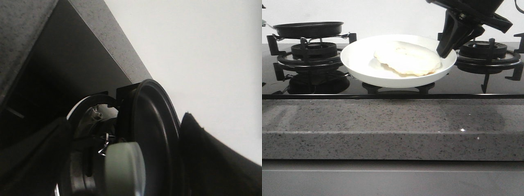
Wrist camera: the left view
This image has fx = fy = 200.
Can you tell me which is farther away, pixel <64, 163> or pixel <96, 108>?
Probably pixel <96, 108>.
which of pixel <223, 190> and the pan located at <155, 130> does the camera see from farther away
Farther: the pan located at <155, 130>
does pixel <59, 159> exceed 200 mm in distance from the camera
No
